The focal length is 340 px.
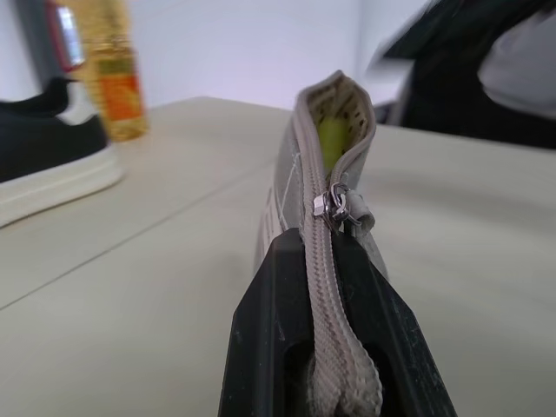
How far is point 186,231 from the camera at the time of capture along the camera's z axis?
0.30 meters

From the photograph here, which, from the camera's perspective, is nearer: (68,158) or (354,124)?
(354,124)

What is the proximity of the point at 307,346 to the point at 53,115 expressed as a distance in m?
0.35

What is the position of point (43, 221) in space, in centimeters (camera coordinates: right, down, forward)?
(-21.3, 1.1, 31.0)

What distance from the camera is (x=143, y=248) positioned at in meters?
0.28

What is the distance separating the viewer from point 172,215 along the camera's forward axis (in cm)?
32.2

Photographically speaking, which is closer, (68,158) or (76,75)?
(68,158)

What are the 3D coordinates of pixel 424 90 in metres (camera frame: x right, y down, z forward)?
(0.348, -0.283, 0.809)

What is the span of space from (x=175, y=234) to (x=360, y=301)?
252 millimetres

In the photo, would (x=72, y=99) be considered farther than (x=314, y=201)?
Yes

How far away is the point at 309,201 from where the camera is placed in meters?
0.09

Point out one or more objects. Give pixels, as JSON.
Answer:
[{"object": "grid pouch", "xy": [291, 173]}, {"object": "highlighter", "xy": [330, 143]}]

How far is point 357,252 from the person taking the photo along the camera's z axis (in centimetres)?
7.3

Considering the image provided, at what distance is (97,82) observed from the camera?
46.3 cm

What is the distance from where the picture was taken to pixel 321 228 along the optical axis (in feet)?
0.25

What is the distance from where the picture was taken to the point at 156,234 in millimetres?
293

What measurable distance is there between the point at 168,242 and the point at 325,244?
0.763 ft

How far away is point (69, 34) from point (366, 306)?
539mm
